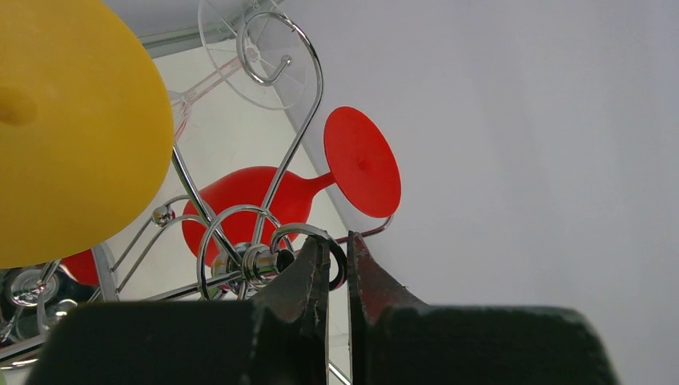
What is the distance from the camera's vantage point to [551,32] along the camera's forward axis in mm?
484

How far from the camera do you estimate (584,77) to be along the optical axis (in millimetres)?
481

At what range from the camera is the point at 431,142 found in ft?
2.056

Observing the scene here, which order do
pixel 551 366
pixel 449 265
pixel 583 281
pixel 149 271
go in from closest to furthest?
1. pixel 551 366
2. pixel 149 271
3. pixel 583 281
4. pixel 449 265

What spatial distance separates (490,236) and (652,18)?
1.264 feet

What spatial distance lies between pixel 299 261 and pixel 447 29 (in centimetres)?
54.6

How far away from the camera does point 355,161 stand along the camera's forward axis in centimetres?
20.1

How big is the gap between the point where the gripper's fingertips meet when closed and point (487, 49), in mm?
500

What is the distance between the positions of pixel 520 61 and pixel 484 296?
1.487 ft

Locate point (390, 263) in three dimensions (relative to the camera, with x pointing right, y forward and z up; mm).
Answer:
(105, 793, -153)

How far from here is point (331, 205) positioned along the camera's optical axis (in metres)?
0.794

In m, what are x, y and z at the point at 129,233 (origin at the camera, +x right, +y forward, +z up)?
(-0.264, 0.423, -0.045)

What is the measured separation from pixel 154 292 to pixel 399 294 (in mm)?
441

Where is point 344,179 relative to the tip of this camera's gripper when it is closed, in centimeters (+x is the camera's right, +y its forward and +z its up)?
(0.2, 4.0, 2.7)

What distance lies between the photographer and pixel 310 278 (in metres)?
0.091

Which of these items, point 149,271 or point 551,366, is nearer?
point 551,366

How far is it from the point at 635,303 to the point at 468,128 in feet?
1.339

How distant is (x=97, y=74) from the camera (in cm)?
9.1

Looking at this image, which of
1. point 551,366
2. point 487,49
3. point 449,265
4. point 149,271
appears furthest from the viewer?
point 449,265

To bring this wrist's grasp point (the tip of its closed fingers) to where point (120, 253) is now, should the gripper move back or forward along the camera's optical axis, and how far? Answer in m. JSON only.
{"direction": "forward", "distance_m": 0.259}

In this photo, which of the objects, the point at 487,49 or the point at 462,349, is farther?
the point at 487,49

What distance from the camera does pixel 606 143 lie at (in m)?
0.499

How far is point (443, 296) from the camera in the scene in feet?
2.501

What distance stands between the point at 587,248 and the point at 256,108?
24.99 inches

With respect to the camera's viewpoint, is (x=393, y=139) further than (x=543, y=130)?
Yes

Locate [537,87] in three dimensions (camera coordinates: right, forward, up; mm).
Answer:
(289, 514, 162)

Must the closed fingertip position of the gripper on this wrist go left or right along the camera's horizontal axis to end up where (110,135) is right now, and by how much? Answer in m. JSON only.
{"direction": "left", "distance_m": 0.062}
